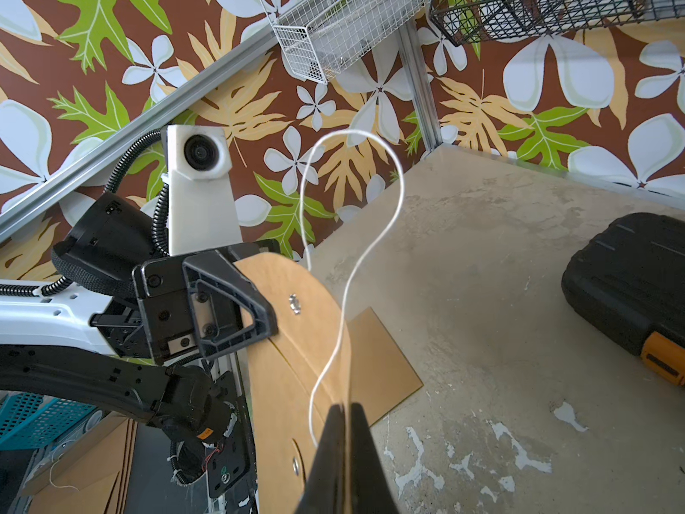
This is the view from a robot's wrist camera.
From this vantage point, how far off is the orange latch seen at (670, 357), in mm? 284mm
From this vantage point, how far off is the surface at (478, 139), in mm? 717mm
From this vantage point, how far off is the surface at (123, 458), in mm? 579mm
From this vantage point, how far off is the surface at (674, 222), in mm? 341mm
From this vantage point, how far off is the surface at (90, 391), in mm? 367mm
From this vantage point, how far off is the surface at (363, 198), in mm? 841mm
